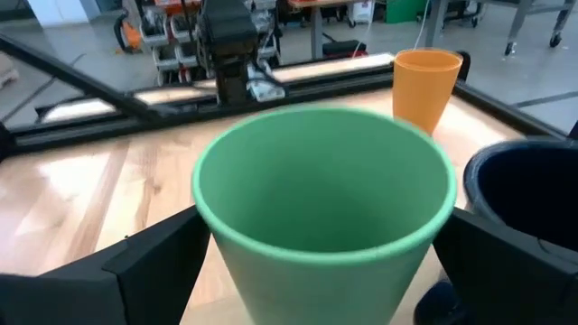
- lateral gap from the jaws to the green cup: 0.8 centimetres right
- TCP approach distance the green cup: 4.0 centimetres
